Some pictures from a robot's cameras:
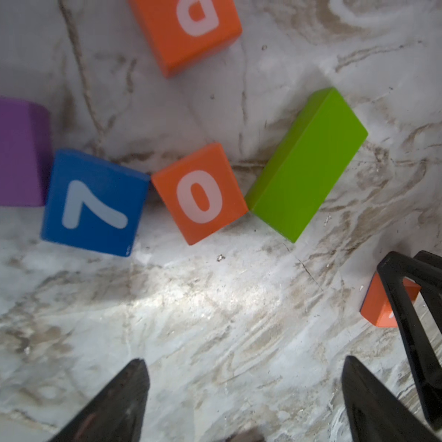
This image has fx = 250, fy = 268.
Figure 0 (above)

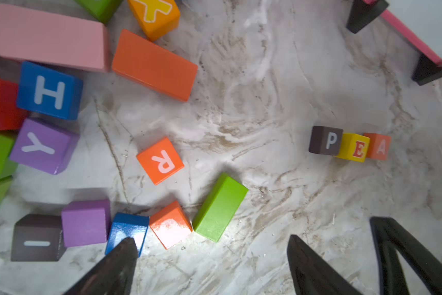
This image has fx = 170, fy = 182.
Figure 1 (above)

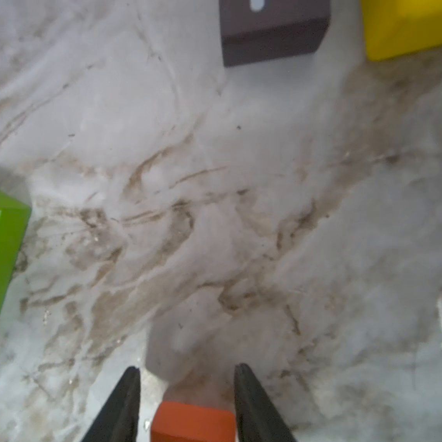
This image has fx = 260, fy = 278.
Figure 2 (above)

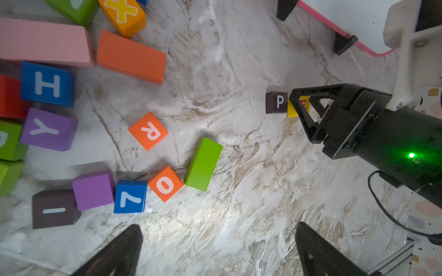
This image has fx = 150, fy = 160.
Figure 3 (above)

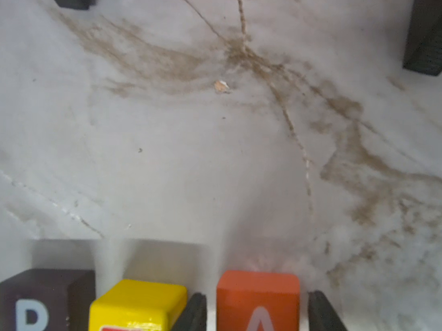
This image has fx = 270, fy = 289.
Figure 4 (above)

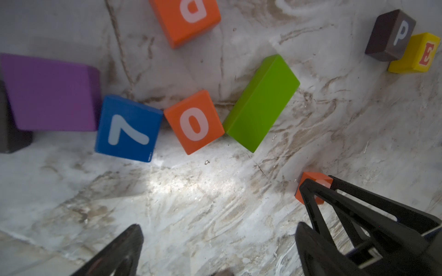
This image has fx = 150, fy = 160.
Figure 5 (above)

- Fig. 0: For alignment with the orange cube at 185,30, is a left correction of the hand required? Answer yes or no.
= Yes
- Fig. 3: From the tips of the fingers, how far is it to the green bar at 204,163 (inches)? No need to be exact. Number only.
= 4
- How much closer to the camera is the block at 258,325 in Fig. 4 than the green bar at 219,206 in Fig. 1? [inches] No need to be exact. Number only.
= 3
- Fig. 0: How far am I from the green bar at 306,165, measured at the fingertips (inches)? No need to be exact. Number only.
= 3
